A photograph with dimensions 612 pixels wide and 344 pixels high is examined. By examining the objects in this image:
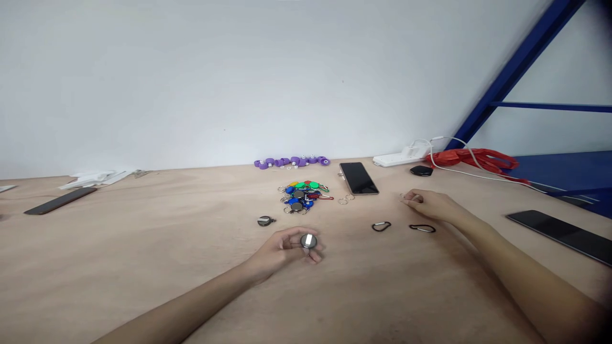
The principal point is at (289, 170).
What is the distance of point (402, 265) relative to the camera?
0.255 metres

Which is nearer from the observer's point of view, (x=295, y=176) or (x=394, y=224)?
(x=394, y=224)

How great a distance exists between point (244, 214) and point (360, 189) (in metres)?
0.344

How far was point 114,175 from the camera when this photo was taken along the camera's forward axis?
2.253 feet

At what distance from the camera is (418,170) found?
0.512 meters

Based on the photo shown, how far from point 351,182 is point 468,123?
559mm

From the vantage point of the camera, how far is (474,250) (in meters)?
0.271

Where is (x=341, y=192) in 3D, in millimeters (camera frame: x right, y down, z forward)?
(157, 87, 445)

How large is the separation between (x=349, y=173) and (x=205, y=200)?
0.467 metres

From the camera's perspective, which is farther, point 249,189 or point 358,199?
point 249,189

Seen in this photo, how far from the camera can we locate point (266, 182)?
522mm

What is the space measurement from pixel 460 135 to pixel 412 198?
1.532 feet

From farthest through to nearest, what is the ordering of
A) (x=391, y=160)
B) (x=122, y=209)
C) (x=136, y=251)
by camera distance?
(x=391, y=160) > (x=122, y=209) > (x=136, y=251)

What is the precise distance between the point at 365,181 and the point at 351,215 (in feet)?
0.545

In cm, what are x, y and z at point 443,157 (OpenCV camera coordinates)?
(49.4, -5.6, 47.5)

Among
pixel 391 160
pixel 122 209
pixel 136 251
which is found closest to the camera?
pixel 136 251

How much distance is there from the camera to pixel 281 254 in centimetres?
22.8

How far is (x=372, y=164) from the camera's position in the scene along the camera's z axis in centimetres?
59.0

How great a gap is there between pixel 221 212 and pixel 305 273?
10.91 inches

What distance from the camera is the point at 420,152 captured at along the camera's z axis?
56.8 centimetres

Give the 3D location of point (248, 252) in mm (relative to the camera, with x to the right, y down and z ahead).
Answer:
(-84, 221, 301)

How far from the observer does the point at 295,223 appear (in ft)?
1.180

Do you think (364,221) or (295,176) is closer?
(364,221)
